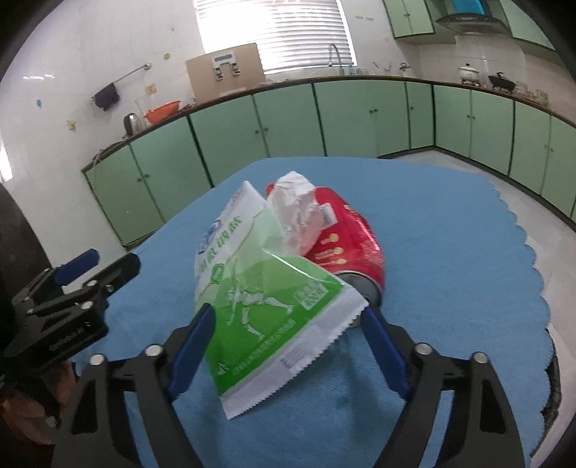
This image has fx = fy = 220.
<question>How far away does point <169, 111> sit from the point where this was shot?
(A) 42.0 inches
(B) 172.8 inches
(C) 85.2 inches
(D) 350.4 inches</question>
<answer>(A) 42.0 inches</answer>
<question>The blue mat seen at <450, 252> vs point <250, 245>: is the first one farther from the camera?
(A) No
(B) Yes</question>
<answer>(B) Yes</answer>
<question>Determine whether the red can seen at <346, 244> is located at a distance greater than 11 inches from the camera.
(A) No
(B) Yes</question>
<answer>(A) No</answer>
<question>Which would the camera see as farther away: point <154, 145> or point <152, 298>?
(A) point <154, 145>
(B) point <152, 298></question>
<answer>(A) point <154, 145></answer>
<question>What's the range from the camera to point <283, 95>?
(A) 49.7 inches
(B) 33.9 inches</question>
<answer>(A) 49.7 inches</answer>
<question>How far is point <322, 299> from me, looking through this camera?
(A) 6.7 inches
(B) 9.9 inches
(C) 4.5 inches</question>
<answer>(C) 4.5 inches</answer>
